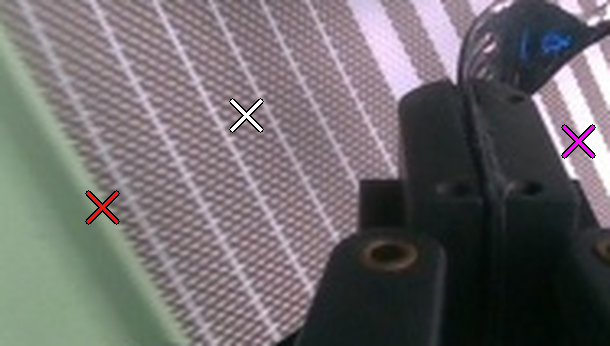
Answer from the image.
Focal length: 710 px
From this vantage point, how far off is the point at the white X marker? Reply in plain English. It's about 164 mm away.
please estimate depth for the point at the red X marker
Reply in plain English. Estimated at 131 mm.
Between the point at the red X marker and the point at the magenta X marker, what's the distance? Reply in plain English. It's about 163 mm.
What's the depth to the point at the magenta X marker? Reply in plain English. Roughly 232 mm from the viewpoint.
